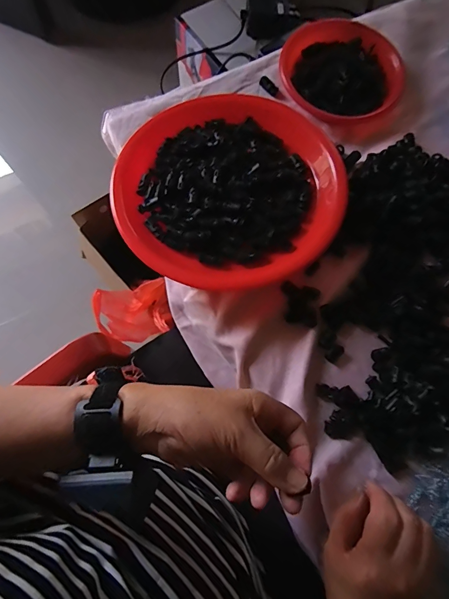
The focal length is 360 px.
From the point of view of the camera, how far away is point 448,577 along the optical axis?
340 millimetres

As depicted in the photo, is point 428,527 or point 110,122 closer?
point 428,527

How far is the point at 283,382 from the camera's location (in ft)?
1.256

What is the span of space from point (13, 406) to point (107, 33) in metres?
1.534

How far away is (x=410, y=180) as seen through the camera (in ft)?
1.392

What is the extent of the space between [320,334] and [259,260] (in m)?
0.103

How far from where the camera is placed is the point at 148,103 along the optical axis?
471mm

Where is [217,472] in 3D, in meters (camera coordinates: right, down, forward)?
(-0.006, 0.146, 0.307)

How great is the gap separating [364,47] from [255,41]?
0.924ft

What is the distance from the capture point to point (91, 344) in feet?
1.371

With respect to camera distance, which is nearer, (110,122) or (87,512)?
(87,512)

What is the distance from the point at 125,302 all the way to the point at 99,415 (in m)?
0.430

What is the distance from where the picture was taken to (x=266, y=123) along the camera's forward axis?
441 millimetres

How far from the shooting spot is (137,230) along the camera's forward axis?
0.396 meters

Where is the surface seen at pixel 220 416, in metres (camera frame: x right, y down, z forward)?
(-0.003, 0.084, 0.262)

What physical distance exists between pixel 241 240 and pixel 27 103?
6.475 feet

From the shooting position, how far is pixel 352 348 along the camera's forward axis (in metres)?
0.398

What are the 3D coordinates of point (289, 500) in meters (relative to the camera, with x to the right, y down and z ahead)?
(0.048, 0.148, 0.267)

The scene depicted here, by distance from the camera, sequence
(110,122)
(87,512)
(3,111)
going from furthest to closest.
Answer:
1. (3,111)
2. (110,122)
3. (87,512)

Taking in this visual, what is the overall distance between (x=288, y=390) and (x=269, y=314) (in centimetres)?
8.3

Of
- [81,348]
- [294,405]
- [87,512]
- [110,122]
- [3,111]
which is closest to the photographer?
[87,512]

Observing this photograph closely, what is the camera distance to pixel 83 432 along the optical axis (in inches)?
10.57

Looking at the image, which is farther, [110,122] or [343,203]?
[110,122]
